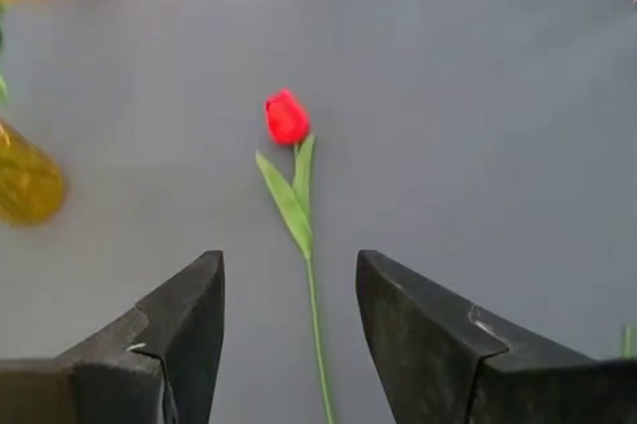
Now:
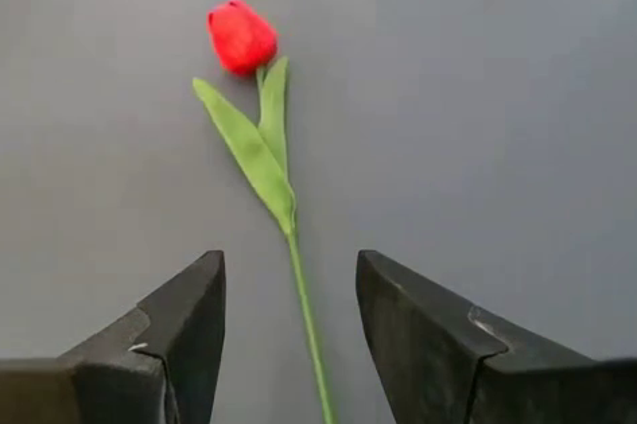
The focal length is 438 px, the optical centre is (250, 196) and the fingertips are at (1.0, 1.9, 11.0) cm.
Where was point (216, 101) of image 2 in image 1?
[268, 170]
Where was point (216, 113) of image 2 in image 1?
[268, 178]
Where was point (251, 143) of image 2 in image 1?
[288, 199]
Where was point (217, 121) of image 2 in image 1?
[269, 184]
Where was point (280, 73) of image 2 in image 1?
[309, 146]
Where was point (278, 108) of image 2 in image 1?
[306, 171]
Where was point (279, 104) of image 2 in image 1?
[307, 168]
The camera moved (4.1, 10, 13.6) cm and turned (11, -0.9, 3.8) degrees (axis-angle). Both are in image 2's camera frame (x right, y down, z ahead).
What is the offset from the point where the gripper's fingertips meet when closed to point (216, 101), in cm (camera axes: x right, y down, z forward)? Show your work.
Same point in image 1: (268, 170)
Lens distortion: small
Corrected for the turn = (268, 170) rotated by (-11, 0.9, -3.8) degrees = (276, 253)
Parallax in y = 253 - 101 = 152 px
Pixels from centre = 253 - 196 = 57 px
Depth = (focal length * move down - pixels from centre * move ahead) / parallax = (438 * 10 - 57 * 13.6) / 152 = (4380 - 775.2) / 152 = 3604.8 / 152 = 23.7 cm
Right of the camera = (x - centre x) * depth / focal length = (216 - 250) * 23.7 / 438 = -1.8 cm
Down from the camera = (y - centre y) * depth / focal length = (101 - 196) * 23.7 / 438 = -5.1 cm
Offset = (right, down, depth) - fingertips = (-1.8, -5.1, 23.7) - (1.0, 1.9, 11.0) = (-2.8, -7.0, 12.7) cm
Would the fingertips close on that exact spot? no
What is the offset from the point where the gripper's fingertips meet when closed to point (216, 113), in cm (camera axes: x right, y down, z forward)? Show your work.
Same point in image 1: (268, 178)
Lens distortion: small
Corrected for the turn = (268, 178) rotated by (-11, 0.9, -3.8) degrees = (277, 261)
Parallax in y = 261 - 113 = 148 px
Pixels from centre = 261 - 196 = 65 px
Depth = (focal length * move down - pixels from centre * move ahead) / parallax = (438 * 10 - 65 * 13.6) / 148 = (4380 - 884) / 148 = 3496 / 148 = 23.6 cm
Right of the camera = (x - centre x) * depth / focal length = (216 - 250) * 23.6 / 438 = -1.8 cm
Down from the camera = (y - centre y) * depth / focal length = (113 - 196) * 23.6 / 438 = -4.5 cm
Offset = (right, down, depth) - fingertips = (-1.8, -4.5, 23.6) - (1.0, 1.9, 11.0) = (-2.8, -6.4, 12.6) cm
Would the fingertips close on that exact spot? no
